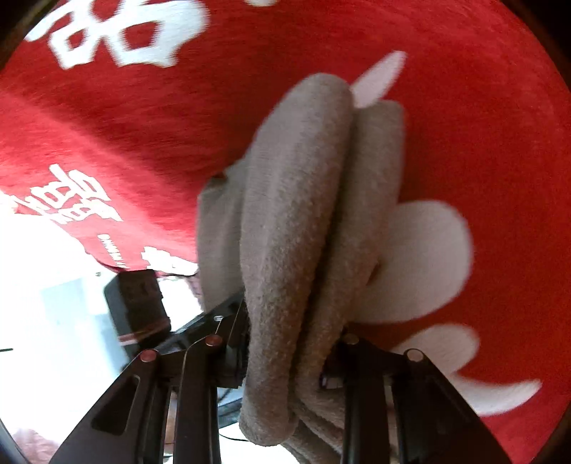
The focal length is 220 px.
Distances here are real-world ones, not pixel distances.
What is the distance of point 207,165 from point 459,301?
24.7 centimetres

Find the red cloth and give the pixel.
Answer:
(464, 107)

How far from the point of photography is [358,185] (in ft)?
0.254

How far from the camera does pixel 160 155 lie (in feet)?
0.601

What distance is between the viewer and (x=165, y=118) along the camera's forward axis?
145mm

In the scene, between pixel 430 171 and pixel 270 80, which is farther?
pixel 270 80

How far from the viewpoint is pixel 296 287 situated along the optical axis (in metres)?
0.077

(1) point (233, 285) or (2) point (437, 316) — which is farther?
(1) point (233, 285)

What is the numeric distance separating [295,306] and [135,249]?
2.409ft

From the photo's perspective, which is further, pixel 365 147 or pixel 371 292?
pixel 371 292

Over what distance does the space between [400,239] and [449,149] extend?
57 millimetres

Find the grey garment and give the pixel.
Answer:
(296, 221)

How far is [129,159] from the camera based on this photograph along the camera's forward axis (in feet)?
0.591

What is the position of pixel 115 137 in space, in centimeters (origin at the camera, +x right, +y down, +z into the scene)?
(-15.4, -9.9, 14.4)

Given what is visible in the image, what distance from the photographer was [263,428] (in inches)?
2.97

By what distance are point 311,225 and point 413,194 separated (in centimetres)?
6.4

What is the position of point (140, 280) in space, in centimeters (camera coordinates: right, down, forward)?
(-13.6, 3.6, 18.3)

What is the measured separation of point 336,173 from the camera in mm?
75

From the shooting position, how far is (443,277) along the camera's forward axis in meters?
0.089
